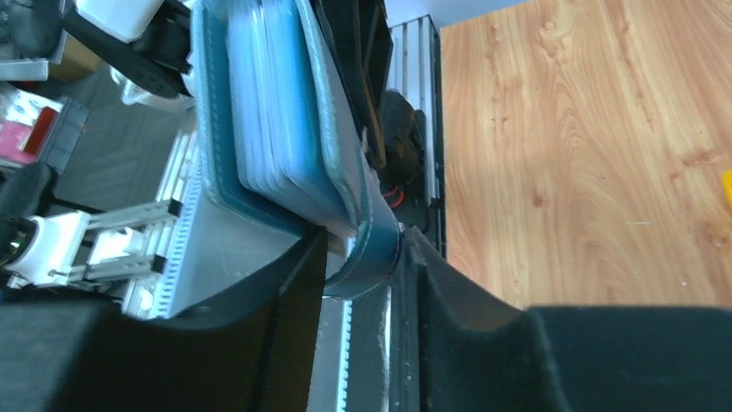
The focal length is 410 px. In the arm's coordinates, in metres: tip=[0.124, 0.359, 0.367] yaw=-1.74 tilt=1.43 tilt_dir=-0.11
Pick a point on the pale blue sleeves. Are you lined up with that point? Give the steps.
Pale blue sleeves: pixel (268, 118)
Going straight down, the gripper lands at: (366, 236)
Gap right in the picture: about 0.002 m
Gap up in the picture: about 0.004 m
Picture right, in the arm's axes = (cos(yaw), sin(yaw)) = (cos(-1.74), sin(-1.74)) = (-0.168, -0.986)
Picture up, in the arm's axes = (-sin(yaw), cos(yaw)) = (0.986, -0.168)
Move = gap right * picture right + gap up * picture up = 0.002 * (-0.168, -0.986) + 0.004 * (0.986, -0.168) = (0.004, -0.003) m
New position = tip + move = (0.124, 0.359) + (0.004, -0.003) = (0.128, 0.356) m
Distance to move = sqrt(0.004^2 + (-0.003)^2) = 0.005 m
Lined up (within 0.02 m)? 0.005 < 0.02, so yes
